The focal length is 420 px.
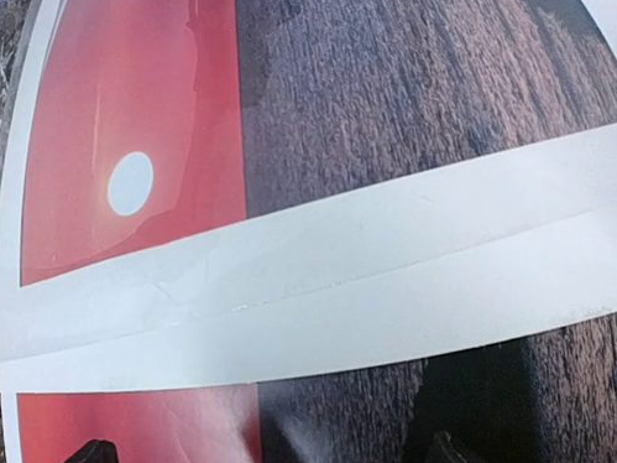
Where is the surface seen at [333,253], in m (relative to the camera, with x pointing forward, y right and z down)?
(0.122, 0.007, 0.006)

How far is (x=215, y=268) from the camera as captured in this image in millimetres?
134

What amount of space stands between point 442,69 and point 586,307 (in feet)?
0.266

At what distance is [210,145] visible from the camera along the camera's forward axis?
14.6 cm

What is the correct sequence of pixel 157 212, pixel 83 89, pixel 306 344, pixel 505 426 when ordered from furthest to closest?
pixel 83 89 > pixel 157 212 > pixel 306 344 > pixel 505 426

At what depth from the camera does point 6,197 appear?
0.193 metres

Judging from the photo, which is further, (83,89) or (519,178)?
(83,89)

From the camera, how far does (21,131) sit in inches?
7.96

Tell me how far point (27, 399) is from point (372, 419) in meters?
0.157

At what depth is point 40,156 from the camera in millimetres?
187

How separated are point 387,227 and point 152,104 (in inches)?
4.31

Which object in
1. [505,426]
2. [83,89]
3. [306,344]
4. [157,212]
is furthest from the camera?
[83,89]

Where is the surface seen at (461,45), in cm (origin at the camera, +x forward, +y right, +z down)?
(12.2, 5.0, -6.0)

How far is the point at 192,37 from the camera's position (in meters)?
0.164

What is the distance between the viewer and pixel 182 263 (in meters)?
0.139

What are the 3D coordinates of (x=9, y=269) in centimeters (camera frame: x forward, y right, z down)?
(17.8, -15.2, 1.8)

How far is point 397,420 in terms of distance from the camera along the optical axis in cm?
10.4

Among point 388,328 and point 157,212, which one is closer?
point 388,328

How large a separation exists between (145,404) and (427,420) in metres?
0.094

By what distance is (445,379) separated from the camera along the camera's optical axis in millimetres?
103

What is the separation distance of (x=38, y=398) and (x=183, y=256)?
0.102 m

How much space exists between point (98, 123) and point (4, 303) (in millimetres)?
104

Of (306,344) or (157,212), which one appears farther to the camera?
(157,212)
